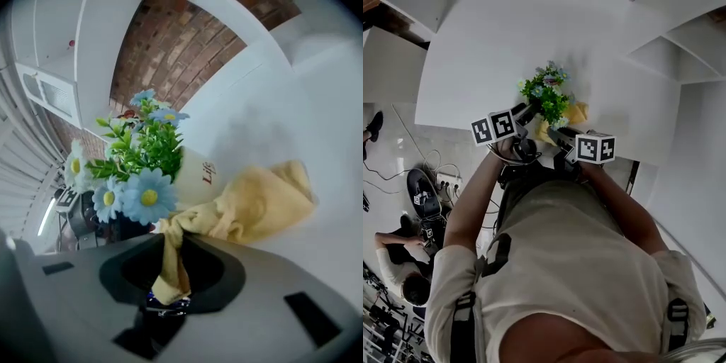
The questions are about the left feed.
The range offset of the surface at (220, 104) beyond the surface at (227, 261) is twenty-eight centimetres.
The surface at (217, 96) sits thirty-nine centimetres from the camera.
Measured from the camera, the surface at (169, 245) is ten centimetres away.
The camera's distance to the surface at (112, 104) comes out to sixty-one centimetres.
From the viewpoint of this photo, the surface at (210, 150) is twenty-seven centimetres away.
In camera coordinates, the surface at (138, 109) has a depth of sixty-three centimetres.
Between the surface at (112, 104) and the surface at (169, 245), the distance is ninety-seven centimetres.
